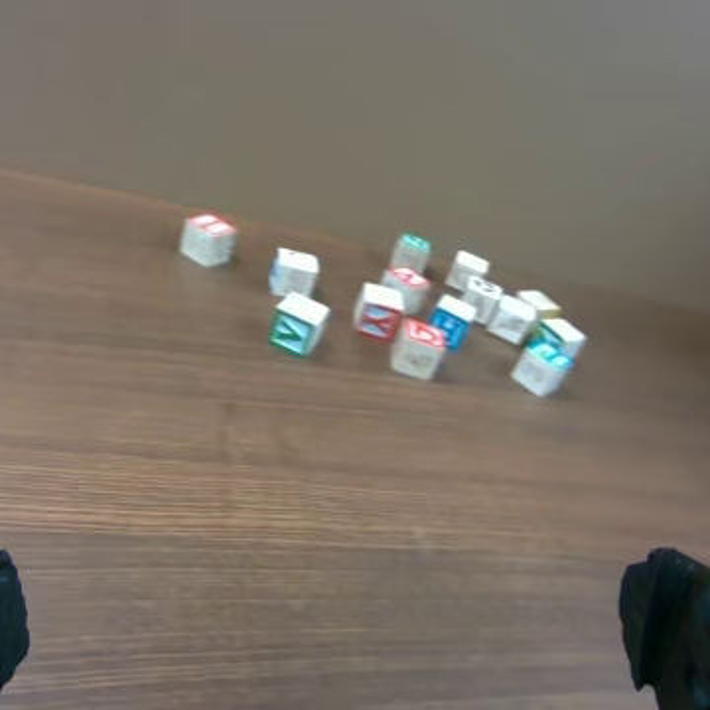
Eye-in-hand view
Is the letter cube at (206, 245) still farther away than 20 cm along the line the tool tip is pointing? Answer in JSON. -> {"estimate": true}
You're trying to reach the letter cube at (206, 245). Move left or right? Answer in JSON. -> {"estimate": "left"}
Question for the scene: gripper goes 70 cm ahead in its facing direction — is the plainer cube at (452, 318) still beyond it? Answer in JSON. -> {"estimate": false}
